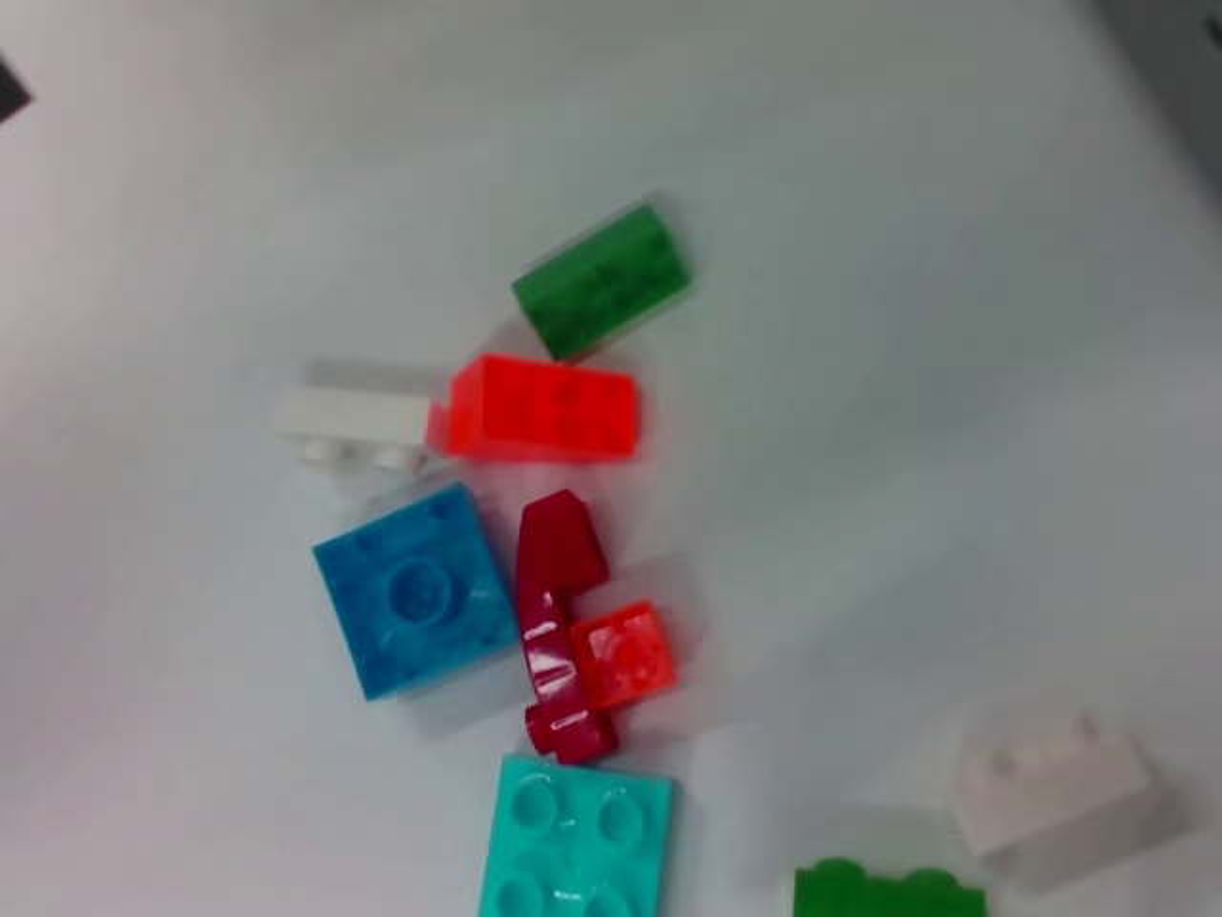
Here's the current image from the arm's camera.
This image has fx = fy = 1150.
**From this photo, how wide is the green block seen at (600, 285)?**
1.8 cm

